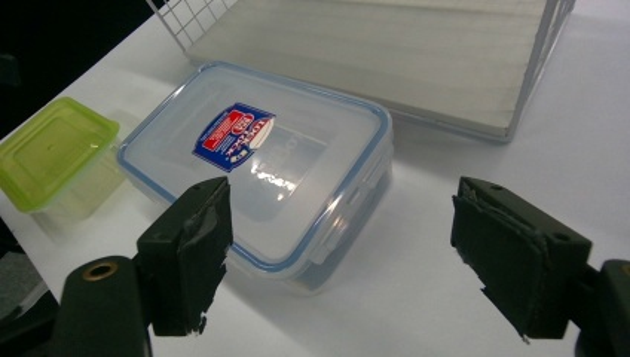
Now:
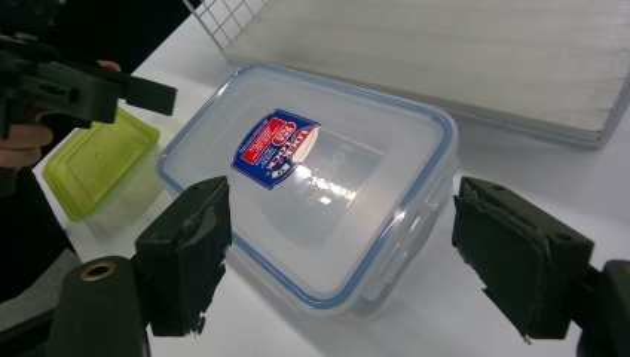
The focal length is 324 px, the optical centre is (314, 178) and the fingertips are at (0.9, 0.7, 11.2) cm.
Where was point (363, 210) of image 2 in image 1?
[310, 188]
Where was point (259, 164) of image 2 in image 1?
[219, 150]
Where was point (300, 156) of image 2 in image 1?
[257, 143]
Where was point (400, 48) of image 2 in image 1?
[349, 55]
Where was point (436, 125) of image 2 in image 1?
[374, 116]
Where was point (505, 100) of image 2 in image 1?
[435, 101]
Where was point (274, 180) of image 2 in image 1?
[232, 164]
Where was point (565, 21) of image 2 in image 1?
[483, 39]
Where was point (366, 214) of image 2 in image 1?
[313, 192]
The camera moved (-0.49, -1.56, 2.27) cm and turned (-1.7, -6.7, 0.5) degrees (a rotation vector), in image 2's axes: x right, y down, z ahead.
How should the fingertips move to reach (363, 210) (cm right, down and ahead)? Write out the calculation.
In image 1: (310, 188)
Lens distortion: small
Without the rotation = (310, 188) rotated by (1.7, 6.7, -0.5) degrees = (348, 178)
Shift in y = 178 - 210 = -32 px
Pixels from centre = 178 - 178 = 0 px
Depth = (focal length × move down - pixels from centre × move ahead) / shift = (324 × (-1.56) - 0 × 2.27) / (-32) = (-505.44 - 0) / (-32) = -505.44 / (-32) = 15.8 cm
Right of the camera = (x - centre x) × depth / focal length = (363 - 314) × 15.8 / 324 = 2.4 cm
Down from the camera = (y - centre y) × depth / focal length = (210 - 178) × 15.8 / 324 = 1.6 cm
Offset = (right, down, depth) - fingertips = (2.4, 1.6, 15.8) - (0.9, 0.7, 11.2) = (1.5, 0.9, 4.6) cm
Between the fingers? no
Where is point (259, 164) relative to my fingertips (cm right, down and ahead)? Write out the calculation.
In image 1: (219, 150)
Lens distortion: small
Without the rotation = (219, 150) rotated by (1.7, 6.7, -0.5) degrees = (258, 142)
Shift in y = 142 - 164 = -22 px
Pixels from centre = 142 - 178 = -36 px
Depth = (focal length × move down - pixels from centre × move ahead) / shift = (324 × (-1.56) - (-36) × 2.27) / (-22) = (-505.44 - (-81.72)) / (-22) = -423.72 / (-22) = 19.3 cm
Right of the camera = (x - centre x) × depth / focal length = (259 - 314) × 19.3 / 324 = -3.3 cm
Down from the camera = (y - centre y) × depth / focal length = (164 - 178) × 19.3 / 324 = -0.8 cm
Offset = (right, down, depth) - fingertips = (-3.3, -0.8, 19.3) - (0.9, 0.7, 11.2) = (-4.2, -1.5, 8.1) cm
Between the fingers? no
